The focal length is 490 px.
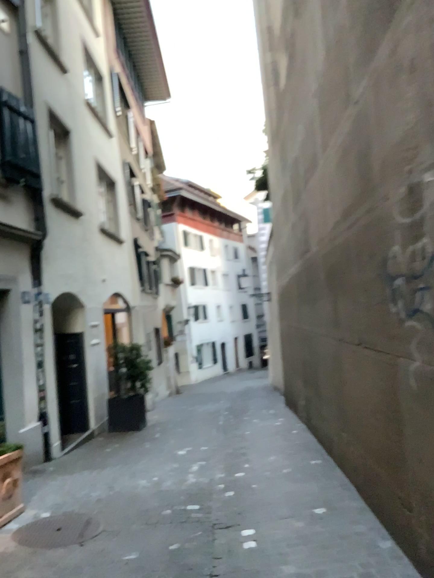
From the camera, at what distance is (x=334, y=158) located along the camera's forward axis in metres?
4.06

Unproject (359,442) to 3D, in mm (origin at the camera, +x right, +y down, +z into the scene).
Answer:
(1126, 1257, 3812)

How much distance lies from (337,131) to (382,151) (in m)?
1.30

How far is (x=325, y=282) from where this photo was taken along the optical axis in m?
4.80

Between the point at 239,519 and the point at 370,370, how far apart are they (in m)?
1.56

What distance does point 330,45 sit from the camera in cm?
395

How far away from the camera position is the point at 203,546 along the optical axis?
3.31 m

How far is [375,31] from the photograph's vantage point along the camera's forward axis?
2.73 meters

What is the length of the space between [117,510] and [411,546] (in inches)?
97.8

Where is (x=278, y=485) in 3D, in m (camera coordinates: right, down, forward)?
(0.57, 1.87, 4.47)

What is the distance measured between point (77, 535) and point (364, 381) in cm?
245

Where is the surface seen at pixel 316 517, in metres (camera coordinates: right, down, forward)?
(0.75, 1.75, 3.62)

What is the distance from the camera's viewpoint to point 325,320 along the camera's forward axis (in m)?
4.94

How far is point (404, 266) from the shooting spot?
2.48 metres

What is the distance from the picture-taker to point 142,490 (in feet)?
15.5

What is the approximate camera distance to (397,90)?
242cm
